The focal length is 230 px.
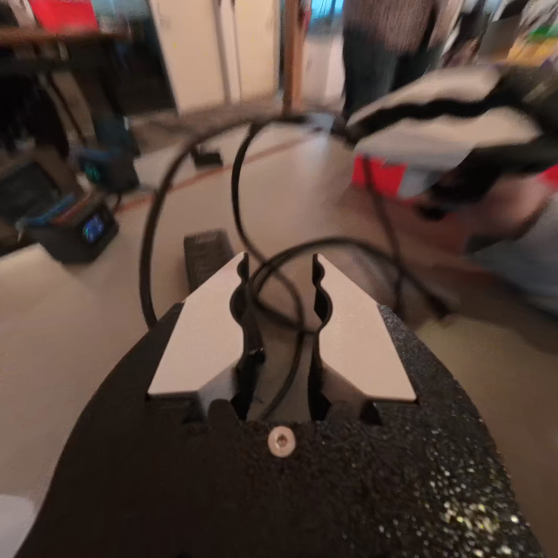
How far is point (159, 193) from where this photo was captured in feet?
0.582

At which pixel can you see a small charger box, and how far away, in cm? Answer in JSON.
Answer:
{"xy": [87, 232], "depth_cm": 26.2}

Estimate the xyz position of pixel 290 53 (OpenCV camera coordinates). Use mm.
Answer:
(139, -2787, 2899)

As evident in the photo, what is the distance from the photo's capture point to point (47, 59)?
1006mm

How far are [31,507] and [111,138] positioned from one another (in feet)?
1.498

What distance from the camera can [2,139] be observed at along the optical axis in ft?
3.458

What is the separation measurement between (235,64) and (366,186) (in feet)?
15.370

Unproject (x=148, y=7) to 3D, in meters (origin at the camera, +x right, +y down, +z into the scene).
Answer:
(-1.521, -3.155, 2.720)

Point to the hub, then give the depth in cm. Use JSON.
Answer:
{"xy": [208, 256], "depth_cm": 25.0}

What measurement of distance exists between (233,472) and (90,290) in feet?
0.916

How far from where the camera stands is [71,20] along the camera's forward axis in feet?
3.823

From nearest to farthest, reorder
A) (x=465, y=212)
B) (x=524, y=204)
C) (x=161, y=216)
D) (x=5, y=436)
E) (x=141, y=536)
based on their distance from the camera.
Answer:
(x=141, y=536)
(x=5, y=436)
(x=524, y=204)
(x=465, y=212)
(x=161, y=216)

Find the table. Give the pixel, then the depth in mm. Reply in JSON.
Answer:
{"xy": [75, 316], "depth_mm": 225}

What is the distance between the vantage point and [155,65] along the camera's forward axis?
119.72 inches

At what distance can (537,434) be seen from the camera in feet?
0.533

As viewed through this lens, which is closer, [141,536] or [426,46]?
[141,536]

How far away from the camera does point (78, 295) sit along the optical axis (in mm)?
243

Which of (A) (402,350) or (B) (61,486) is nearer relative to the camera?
(B) (61,486)

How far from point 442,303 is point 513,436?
111 mm

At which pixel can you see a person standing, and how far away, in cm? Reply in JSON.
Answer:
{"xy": [383, 51], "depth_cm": 98.2}

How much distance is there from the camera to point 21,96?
103.8 cm
